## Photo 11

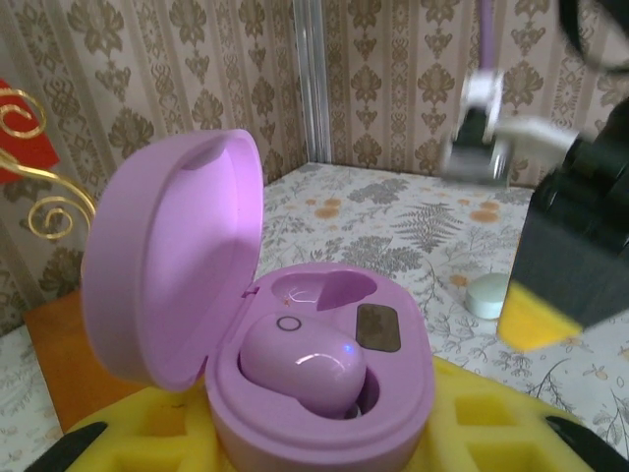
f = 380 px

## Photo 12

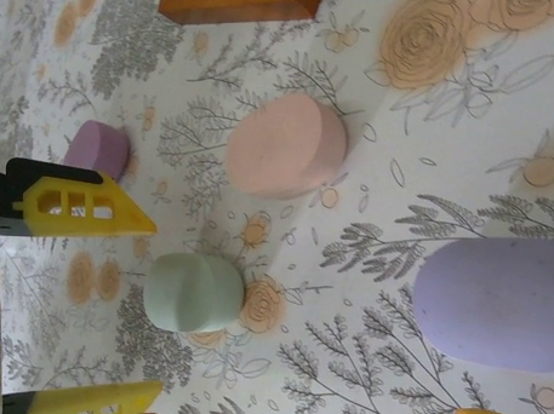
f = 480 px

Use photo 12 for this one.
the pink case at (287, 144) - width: 6 centimeters
